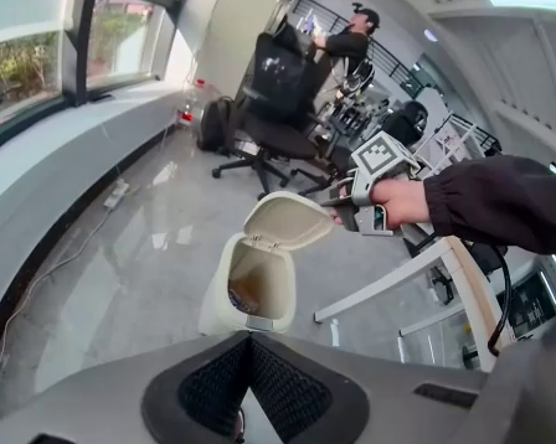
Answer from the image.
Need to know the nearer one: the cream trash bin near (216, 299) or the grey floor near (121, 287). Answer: the cream trash bin
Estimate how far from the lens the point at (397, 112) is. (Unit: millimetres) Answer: 1093 mm
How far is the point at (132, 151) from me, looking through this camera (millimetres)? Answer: 900 mm
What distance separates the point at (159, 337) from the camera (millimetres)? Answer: 517 mm
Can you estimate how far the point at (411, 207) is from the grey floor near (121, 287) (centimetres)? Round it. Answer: 90 cm
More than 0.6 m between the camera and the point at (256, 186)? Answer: yes
